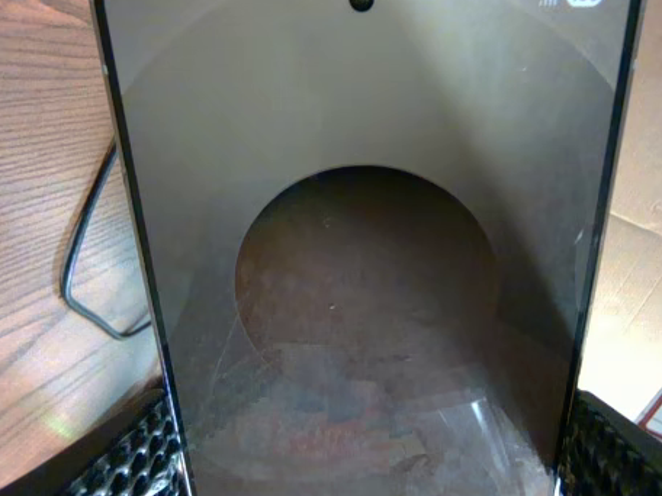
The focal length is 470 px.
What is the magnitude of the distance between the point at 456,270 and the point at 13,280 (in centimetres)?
27.0

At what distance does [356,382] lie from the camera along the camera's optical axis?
0.288 ft

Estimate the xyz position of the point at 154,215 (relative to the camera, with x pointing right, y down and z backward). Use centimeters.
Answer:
(-2.8, -0.5, -7.8)

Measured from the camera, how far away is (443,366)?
8.5cm

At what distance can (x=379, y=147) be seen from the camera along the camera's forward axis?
0.241ft

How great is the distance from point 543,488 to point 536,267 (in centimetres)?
4.6

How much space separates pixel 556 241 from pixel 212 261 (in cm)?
5.7

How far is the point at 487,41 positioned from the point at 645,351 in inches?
39.04

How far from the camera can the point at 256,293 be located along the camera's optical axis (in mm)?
83

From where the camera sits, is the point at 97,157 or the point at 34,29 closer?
the point at 34,29

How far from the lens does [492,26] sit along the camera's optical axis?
0.066m

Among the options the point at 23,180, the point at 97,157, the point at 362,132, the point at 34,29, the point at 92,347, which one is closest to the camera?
the point at 362,132

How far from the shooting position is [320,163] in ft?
0.246

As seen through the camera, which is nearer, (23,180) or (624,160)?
(23,180)

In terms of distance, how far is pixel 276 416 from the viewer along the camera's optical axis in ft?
0.299

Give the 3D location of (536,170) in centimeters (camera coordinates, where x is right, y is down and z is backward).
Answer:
(3.2, -1.2, -7.2)

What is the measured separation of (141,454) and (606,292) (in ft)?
3.052

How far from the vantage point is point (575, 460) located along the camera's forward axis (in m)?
0.080

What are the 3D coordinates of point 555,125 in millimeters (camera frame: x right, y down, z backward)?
(34, -19, -70)

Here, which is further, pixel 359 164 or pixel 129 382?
pixel 129 382

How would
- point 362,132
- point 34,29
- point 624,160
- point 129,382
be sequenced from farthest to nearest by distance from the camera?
point 624,160 → point 129,382 → point 34,29 → point 362,132

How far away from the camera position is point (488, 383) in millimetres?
85

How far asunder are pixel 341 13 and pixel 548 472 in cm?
8.9
